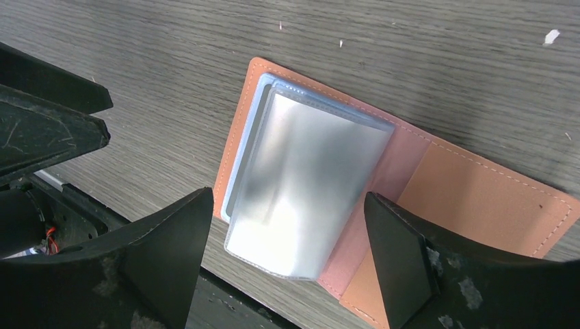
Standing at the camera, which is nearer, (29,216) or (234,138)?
(234,138)

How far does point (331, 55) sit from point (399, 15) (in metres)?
0.034

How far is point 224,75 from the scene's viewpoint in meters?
0.177

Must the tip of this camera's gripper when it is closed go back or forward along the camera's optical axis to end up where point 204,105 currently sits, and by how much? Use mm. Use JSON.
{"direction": "forward", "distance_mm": 39}

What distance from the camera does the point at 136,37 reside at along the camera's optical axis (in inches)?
7.97

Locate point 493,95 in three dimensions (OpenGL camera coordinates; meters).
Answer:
(0.083, 0.029, -0.120)

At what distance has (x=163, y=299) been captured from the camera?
0.314ft

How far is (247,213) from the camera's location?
14.0cm

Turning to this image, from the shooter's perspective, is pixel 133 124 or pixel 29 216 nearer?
pixel 133 124

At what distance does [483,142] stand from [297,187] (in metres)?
0.082

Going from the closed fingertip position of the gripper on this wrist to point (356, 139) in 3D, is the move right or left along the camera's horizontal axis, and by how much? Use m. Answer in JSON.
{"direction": "right", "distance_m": 0.030}

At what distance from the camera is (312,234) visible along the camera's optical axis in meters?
0.141

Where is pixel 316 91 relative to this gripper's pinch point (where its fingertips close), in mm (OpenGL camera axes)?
(16, 55, -1)

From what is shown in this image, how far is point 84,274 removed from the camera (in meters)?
0.059

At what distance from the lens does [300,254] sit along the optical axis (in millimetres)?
146

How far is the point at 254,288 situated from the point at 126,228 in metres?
0.130

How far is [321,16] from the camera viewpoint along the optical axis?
144 mm

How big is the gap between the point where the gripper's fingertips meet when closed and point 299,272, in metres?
0.038

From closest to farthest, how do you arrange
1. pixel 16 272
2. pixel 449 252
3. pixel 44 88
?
pixel 16 272 < pixel 449 252 < pixel 44 88

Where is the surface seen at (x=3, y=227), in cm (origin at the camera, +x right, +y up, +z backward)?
(-25.6, -5.4, -26.0)

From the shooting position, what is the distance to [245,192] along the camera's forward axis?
13.9 centimetres

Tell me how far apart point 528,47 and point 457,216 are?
7.3 cm

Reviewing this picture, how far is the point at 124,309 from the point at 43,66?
0.151 m

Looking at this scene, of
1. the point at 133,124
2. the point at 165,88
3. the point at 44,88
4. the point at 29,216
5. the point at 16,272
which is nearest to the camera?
the point at 16,272

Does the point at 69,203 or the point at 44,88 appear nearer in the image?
the point at 44,88

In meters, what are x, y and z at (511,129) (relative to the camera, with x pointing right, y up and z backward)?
(0.090, 0.015, -0.120)
